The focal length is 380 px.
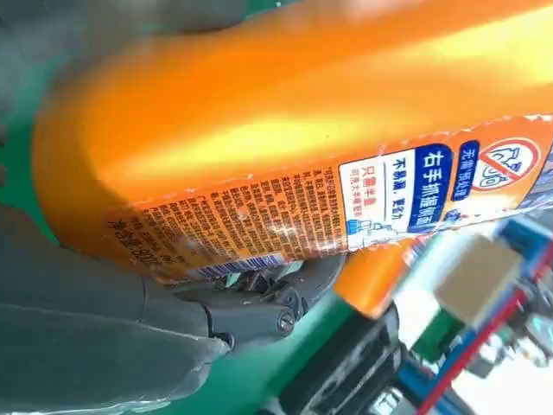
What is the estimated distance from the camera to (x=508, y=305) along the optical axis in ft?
7.136

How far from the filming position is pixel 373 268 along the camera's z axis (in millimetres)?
463

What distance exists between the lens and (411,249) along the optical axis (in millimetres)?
473

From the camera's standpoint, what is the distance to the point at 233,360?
0.469 metres

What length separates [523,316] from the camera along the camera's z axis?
350.3cm
